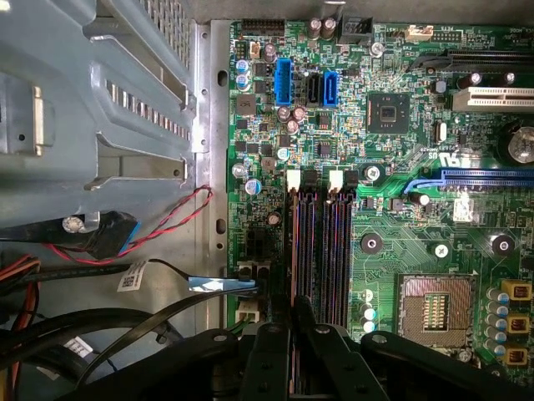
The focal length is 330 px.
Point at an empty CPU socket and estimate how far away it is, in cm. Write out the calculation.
Pixel: (434, 312)
Opposite edges: (399, 310), (472, 312)
Apparent size = sqrt((472 - 399)^2 + (312 - 310)^2) = 73 px
Actual size: about 4.2 cm
Distance from the camera = focal length * actual size / apparent size = 330 * 4.2 / 73 = 19.0 cm
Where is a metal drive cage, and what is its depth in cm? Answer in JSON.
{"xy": [101, 125], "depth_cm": 7.9}
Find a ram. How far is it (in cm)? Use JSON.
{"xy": [294, 242], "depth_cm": 16.5}
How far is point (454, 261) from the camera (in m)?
0.184
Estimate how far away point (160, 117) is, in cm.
12.6
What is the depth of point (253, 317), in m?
0.174
